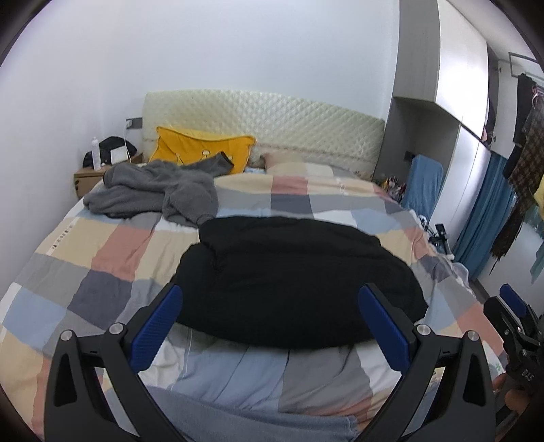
From where this photo was taken, how far away is the black garment seen at x=289, y=279? Roughly 326 millimeters
Is a crumpled grey fleece garment in the frame? (Y/N) Y
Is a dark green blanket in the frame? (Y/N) N
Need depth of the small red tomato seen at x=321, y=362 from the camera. I'd need a view that shows the small red tomato, and this one doesn't.
Please tell me the depth of pixel x=326, y=393 as seen from the camera. Roughly 261 millimeters
Does the yellow pillow lie beyond 1800 millimeters of the camera? (Y/N) N
